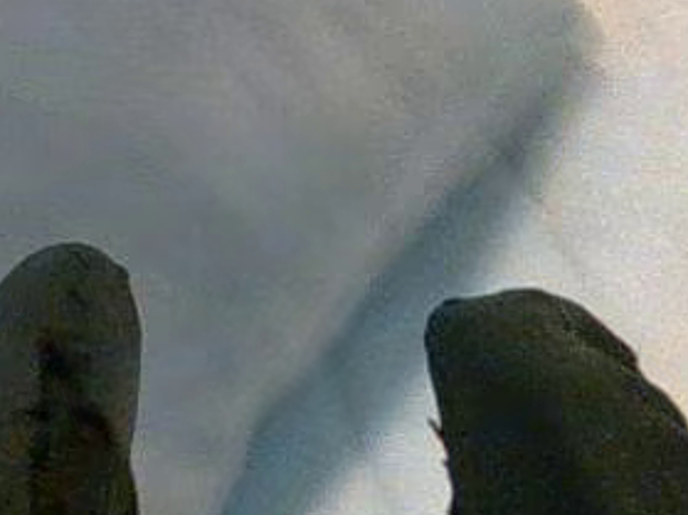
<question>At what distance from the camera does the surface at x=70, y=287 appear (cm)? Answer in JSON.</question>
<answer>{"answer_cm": 8.7}</answer>
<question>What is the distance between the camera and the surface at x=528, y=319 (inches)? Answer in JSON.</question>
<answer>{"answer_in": 3.6}</answer>
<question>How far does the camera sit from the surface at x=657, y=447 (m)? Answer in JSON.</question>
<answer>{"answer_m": 0.073}</answer>
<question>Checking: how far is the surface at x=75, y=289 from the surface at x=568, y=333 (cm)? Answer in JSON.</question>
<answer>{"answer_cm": 4.3}</answer>
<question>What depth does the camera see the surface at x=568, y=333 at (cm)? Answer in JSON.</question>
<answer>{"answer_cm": 9.0}</answer>
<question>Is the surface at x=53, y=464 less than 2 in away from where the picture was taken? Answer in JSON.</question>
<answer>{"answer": false}</answer>
